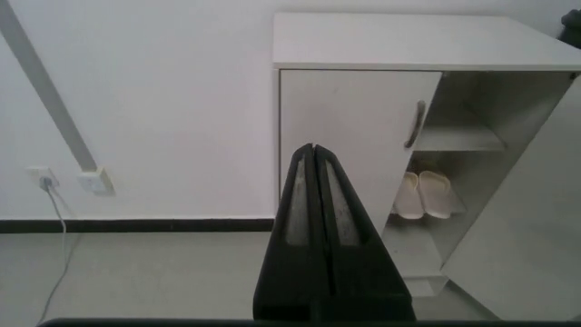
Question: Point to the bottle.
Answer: This image doesn't seem to have a bottle in it.

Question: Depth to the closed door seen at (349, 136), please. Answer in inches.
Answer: 19.6 inches

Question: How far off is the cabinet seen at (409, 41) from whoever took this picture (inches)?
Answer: 19.2 inches

